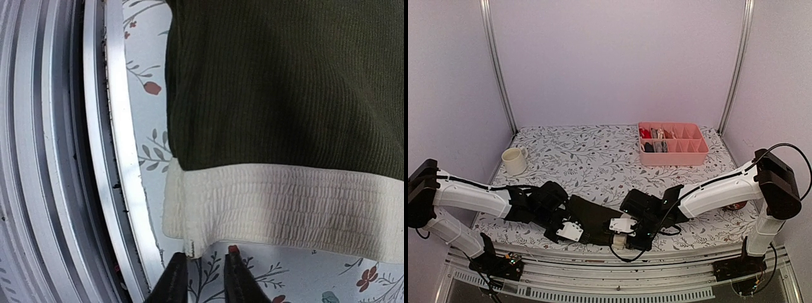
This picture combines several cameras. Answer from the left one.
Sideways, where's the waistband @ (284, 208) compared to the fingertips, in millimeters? 32 mm right
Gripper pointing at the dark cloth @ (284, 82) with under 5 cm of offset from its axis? no
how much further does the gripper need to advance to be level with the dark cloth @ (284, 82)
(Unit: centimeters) about 2.0 cm
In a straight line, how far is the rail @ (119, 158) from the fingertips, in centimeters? about 7.1 cm
